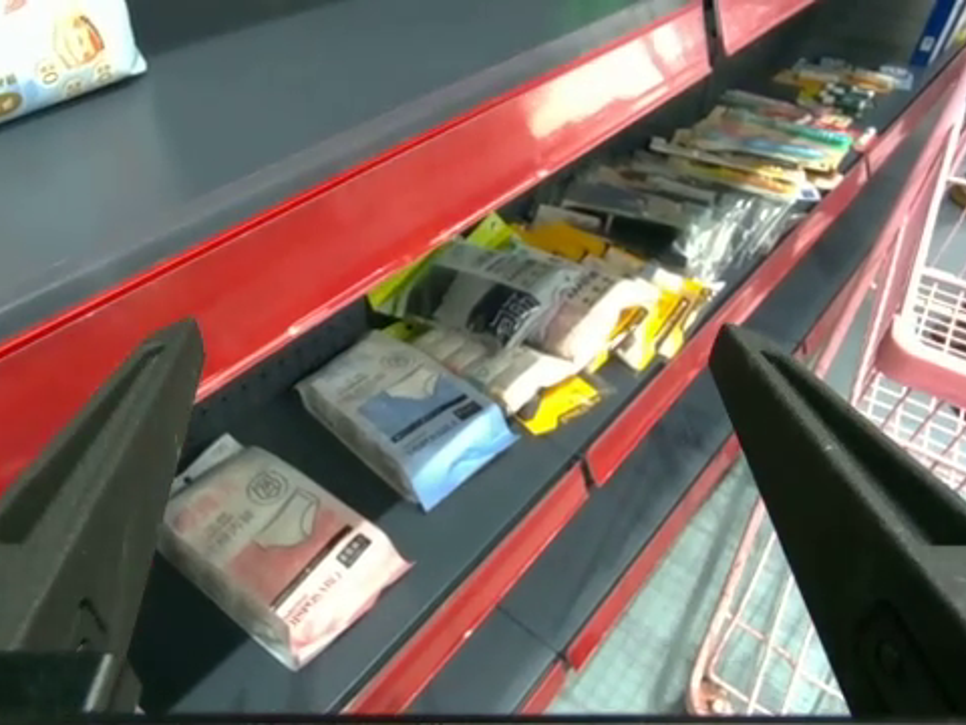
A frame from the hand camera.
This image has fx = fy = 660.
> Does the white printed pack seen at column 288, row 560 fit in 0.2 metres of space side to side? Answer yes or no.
Yes
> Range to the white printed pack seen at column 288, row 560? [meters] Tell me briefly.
Looks like 0.539 metres.
